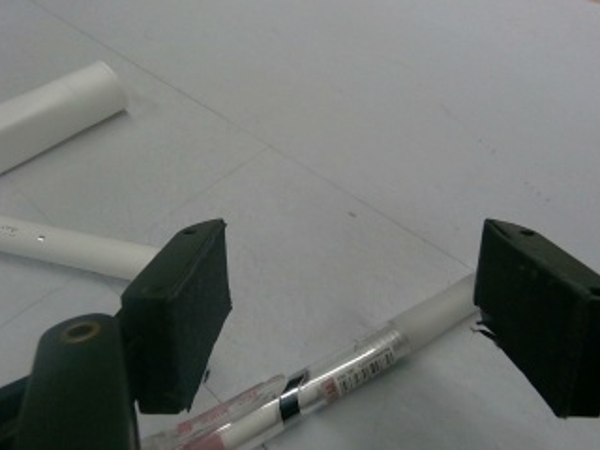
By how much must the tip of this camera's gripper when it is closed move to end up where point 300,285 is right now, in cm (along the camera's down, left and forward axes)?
(1.6, 1.3, 3.5)

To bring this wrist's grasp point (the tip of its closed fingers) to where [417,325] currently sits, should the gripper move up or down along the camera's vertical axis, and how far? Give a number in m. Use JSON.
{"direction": "down", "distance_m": 0.025}

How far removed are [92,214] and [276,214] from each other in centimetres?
7.4

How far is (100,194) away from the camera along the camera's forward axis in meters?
0.176

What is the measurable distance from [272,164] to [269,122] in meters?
0.031

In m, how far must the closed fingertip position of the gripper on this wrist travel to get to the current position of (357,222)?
0.055

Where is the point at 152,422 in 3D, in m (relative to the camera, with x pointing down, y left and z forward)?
(0.056, 0.041, 0.116)

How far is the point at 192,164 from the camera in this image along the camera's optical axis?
0.188 meters

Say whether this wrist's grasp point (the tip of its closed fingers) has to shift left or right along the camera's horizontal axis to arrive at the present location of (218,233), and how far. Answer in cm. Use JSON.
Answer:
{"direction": "left", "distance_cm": 3.2}

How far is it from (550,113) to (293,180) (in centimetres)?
14.9

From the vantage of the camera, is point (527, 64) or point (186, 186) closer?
point (186, 186)

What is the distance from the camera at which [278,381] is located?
116mm

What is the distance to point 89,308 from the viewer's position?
0.459 feet

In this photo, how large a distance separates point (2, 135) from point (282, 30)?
0.175m

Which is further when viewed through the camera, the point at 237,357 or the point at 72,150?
the point at 72,150

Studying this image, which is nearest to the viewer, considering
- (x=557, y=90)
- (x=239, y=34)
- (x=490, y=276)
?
(x=490, y=276)

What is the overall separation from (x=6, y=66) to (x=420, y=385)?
27.7 cm

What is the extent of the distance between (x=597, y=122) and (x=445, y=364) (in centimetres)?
17.2

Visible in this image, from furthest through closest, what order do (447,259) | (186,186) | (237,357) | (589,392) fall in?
(186,186) → (447,259) → (237,357) → (589,392)

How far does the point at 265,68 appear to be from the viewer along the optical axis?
24.1cm

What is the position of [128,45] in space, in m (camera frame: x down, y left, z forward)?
(-0.112, 0.107, 0.257)

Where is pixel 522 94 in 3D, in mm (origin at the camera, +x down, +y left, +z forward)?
(-75, -127, 227)

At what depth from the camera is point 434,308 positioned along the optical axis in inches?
5.15

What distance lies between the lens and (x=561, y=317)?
68 millimetres

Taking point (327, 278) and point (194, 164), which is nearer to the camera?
point (327, 278)

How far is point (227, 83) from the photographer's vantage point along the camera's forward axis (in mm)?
230

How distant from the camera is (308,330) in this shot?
136 millimetres
